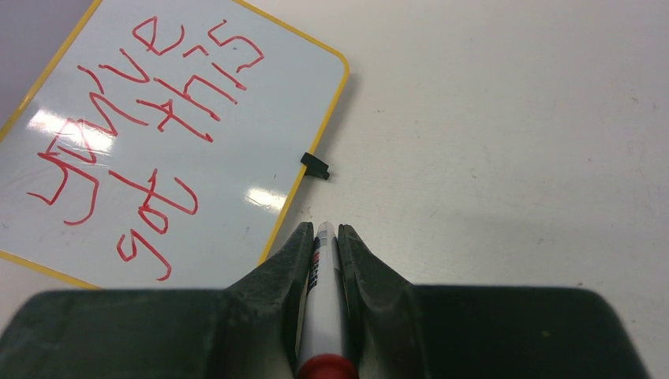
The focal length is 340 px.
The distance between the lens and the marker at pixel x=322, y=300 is 92 millimeters.
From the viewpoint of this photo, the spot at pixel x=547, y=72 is 376 millimeters away.
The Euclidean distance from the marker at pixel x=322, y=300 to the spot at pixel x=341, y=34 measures 472 millimeters.
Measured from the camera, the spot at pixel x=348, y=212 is 382 millimeters away.
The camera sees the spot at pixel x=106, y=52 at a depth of 356 millimeters.
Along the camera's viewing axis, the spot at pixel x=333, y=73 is 414 millimeters out.
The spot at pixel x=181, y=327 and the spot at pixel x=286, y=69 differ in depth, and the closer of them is the spot at pixel x=181, y=327.
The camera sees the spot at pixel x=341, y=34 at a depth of 490 millimeters.
